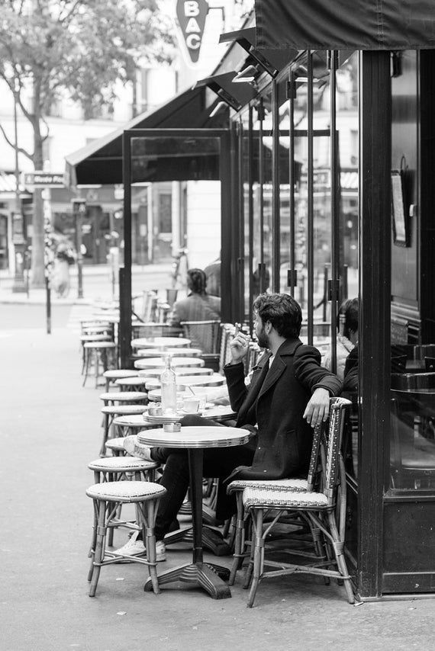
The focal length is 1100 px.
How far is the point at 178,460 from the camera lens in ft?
20.7

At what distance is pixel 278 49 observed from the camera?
540 cm

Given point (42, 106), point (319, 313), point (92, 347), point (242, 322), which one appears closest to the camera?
point (319, 313)

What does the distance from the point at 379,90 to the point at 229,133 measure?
21.6 ft

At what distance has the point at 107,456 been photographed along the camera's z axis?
9531mm

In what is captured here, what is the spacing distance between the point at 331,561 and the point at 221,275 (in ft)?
22.2

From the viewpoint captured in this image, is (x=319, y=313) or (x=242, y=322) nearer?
(x=319, y=313)

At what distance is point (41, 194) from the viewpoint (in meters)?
33.0

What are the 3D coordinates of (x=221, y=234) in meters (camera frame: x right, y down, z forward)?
(0.05, -1.03, 12.41)

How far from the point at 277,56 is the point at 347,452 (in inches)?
143

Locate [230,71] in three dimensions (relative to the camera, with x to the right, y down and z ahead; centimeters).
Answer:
(12, -245, 1055)

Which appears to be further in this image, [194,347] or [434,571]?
[194,347]

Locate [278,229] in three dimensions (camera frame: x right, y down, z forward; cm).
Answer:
(49, -77, 878)

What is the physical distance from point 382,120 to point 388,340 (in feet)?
3.66

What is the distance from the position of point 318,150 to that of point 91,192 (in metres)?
39.3

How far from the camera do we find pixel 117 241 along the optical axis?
171 feet

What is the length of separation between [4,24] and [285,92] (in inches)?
914

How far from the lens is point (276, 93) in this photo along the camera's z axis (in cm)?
891

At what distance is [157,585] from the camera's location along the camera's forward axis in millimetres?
5844

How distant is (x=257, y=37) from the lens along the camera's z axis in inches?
213

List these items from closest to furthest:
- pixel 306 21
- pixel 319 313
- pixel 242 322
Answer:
pixel 306 21 < pixel 319 313 < pixel 242 322

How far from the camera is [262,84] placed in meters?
9.68

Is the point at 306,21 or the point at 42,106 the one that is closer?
the point at 306,21
